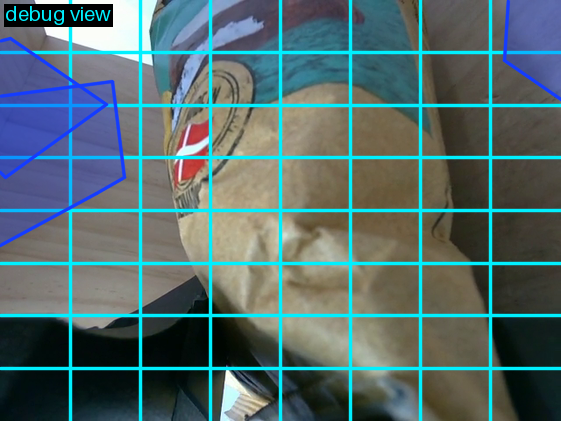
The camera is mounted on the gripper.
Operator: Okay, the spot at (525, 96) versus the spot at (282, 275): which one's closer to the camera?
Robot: I'd say the spot at (282, 275).
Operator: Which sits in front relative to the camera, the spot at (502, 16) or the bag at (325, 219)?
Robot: The bag at (325, 219) sits closer.
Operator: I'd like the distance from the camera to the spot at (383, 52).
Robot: Approximately 8.2 centimeters.
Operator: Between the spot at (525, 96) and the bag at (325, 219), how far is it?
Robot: roughly 7.5 centimeters
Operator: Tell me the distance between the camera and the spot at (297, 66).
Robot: The depth is 8.1 centimeters.
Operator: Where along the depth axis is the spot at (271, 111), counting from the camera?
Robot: Estimated at 8.0 centimeters.
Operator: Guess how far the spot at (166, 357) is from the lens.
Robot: 4.6 centimeters.
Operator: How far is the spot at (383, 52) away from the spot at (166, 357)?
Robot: They're about 8.0 centimeters apart.
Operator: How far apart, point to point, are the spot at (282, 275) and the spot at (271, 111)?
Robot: I get 3.9 centimeters.
